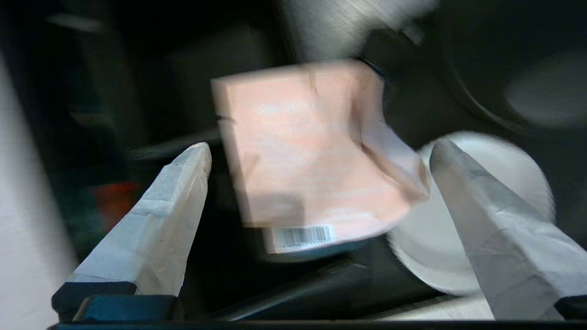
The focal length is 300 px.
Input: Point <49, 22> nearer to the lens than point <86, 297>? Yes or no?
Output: no
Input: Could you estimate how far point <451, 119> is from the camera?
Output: ~20.0 cm
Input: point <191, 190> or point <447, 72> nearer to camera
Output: point <191, 190>
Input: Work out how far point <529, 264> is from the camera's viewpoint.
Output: ~6.6 cm
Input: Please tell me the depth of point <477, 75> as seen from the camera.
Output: ~18.7 cm
